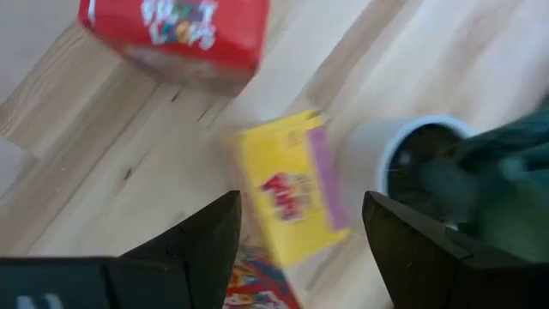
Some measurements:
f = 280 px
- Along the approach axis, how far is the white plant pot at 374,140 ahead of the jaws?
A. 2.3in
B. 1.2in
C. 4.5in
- C.
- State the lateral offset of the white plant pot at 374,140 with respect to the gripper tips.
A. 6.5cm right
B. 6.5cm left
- A.
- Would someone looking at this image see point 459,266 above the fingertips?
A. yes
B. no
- B.
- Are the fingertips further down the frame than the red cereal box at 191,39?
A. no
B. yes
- B.
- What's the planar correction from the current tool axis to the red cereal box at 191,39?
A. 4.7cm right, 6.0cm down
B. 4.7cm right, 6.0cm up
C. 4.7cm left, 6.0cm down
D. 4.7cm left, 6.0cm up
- D.
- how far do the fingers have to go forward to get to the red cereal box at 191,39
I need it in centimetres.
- 2.9cm.
